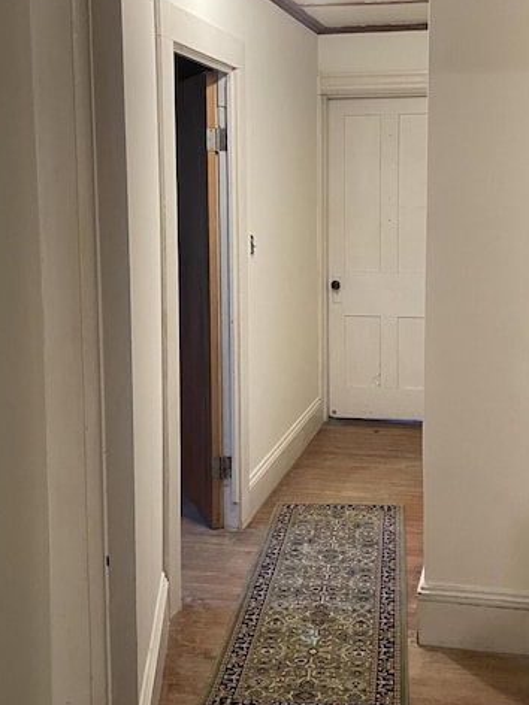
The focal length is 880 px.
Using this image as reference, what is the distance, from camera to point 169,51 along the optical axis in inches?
113

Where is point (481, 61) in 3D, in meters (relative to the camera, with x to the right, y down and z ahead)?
(0.65, -0.87, 2.57)

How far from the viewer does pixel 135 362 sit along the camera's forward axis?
8.18 feet

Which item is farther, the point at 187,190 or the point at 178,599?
the point at 187,190

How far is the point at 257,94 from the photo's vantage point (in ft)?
12.9

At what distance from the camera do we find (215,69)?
353 cm

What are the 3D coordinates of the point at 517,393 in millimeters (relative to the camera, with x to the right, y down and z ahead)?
(790, 127, 2715)

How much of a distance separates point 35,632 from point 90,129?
632mm

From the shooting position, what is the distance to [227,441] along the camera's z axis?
3849 mm

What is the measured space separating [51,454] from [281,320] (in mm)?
3415

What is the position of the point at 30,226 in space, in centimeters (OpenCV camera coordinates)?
(-28, -15, 108)

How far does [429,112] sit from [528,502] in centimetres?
126

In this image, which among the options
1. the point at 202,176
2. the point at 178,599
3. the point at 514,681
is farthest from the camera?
the point at 202,176

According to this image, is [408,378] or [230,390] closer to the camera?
[230,390]

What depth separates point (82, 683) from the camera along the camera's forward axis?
1.14 meters

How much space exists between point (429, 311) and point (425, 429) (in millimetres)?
383

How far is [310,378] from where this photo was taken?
16.9 feet

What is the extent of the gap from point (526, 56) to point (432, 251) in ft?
2.11

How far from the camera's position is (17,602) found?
1.15 m

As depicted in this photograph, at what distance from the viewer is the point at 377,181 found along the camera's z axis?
5.19 metres

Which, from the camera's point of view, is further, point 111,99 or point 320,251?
point 320,251

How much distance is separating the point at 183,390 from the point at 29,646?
2.96 m

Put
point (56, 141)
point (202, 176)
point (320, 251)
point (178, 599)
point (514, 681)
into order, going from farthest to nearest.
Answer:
point (320, 251)
point (202, 176)
point (178, 599)
point (514, 681)
point (56, 141)
